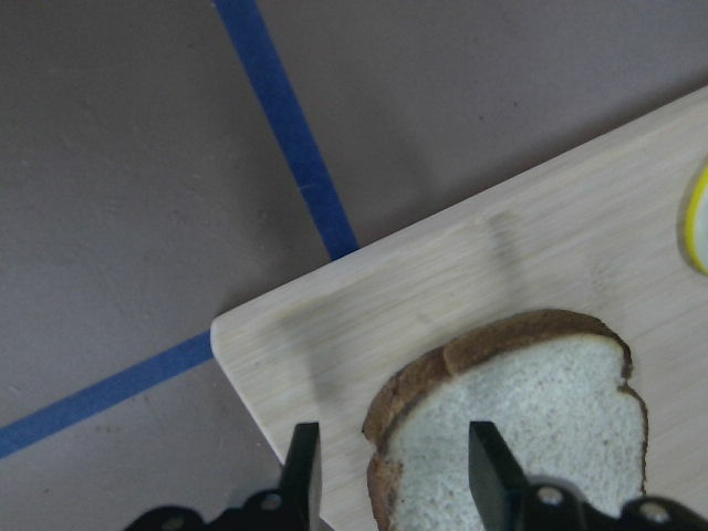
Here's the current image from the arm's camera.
Checking: how far is the spot at (148, 458) from my camera right now? -> 17.6 centimeters.
Tell me how far into the scene the spot at (579, 298) sits, measured from the camera. -> 17.6 centimeters.
How far does the spot at (409, 461) lie from the point of view of this shot? -> 17.1 centimeters.
Is the spot at (29, 111) out past 9 centimeters from the camera? -> Yes.
